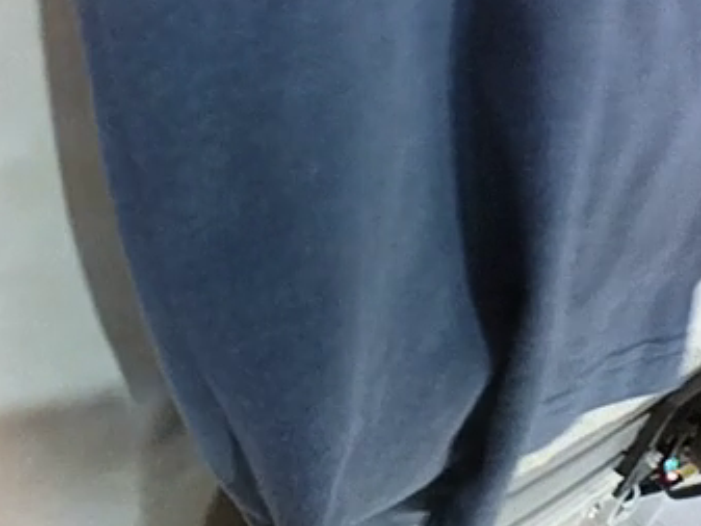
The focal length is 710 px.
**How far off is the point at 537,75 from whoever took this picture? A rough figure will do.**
0.11 m

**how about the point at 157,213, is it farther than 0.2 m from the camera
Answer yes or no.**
No

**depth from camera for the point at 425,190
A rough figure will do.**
0.12 m

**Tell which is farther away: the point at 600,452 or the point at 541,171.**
The point at 600,452

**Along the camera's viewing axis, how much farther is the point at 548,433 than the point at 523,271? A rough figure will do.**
0.10 m

